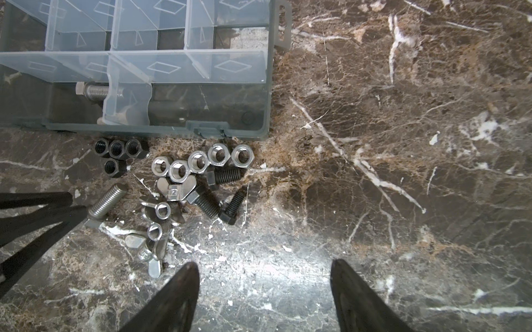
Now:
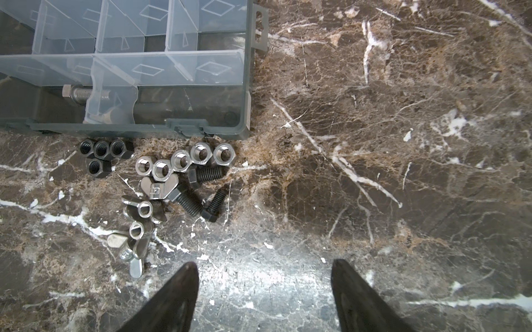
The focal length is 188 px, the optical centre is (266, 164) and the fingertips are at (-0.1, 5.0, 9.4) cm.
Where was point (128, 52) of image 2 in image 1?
[144, 49]
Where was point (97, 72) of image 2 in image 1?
[113, 70]
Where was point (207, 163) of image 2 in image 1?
[224, 165]
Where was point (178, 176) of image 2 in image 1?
[195, 178]
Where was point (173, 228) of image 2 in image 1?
[190, 229]
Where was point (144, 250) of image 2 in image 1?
[162, 251]
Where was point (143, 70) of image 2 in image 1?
[159, 68]
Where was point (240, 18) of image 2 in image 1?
[259, 12]
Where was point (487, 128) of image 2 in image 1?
[519, 132]
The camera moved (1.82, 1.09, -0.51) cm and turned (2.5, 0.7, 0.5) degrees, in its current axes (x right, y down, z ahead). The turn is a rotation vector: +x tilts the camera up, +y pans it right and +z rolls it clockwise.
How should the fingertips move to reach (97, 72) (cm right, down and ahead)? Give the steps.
In image 1: (113, 70)
Lens distortion: small
With the camera's turn undone = (113, 70) rotated by (-2.5, -0.7, -0.5) degrees = (112, 80)
Shift in x = 112 − 97 = 15 px
Pixels from centre = 112 − 266 = -154 px
Depth = (focal length × move right − pixels from centre × move ahead) ÷ shift = (188 × 1.82 − (-154) × (-0.51)) ÷ 15 = (342.16 − 78.54) ÷ 15 = 263.62 ÷ 15 = 17.6 cm
Right of the camera ≈ -15.9 cm
Down from the camera ≈ -8.1 cm
From the fingertips = (right, down, depth) − fingertips = (-15.9, -8.1, 17.6) − (-0.1, 5.0, 9.4) = (-15.8, -13.1, 8.2) cm
Would closing now pinch that exact spot? no
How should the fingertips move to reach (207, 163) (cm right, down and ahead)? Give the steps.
In image 1: (224, 165)
Lens distortion: small
With the camera's turn undone = (224, 165) rotated by (-2.5, -0.7, -0.5) degrees = (222, 174)
Shift in x = 222 − 207 = 15 px
Pixels from centre = 222 − 266 = -44 px
Depth = (focal length × move right − pixels from centre × move ahead) ÷ shift = (188 × 1.82 − (-44) × (-0.51)) ÷ 15 = (342.16 − 22.44) ÷ 15 = 319.72 ÷ 15 = 21.3 cm
Right of the camera = (x − centre x) × depth ÷ focal length = (207 − 266) × 21.3 ÷ 188 = -6.7 cm
Down from the camera = (y − centre y) × depth ÷ focal length = (163 − 164) × 21.3 ÷ 188 = -0.1 cm
From the fingertips = (right, down, depth) − fingertips = (-6.7, -0.1, 21.3) − (-0.1, 5.0, 9.4) = (-6.6, -5.1, 11.9) cm
Would closing now pinch that exact spot? no
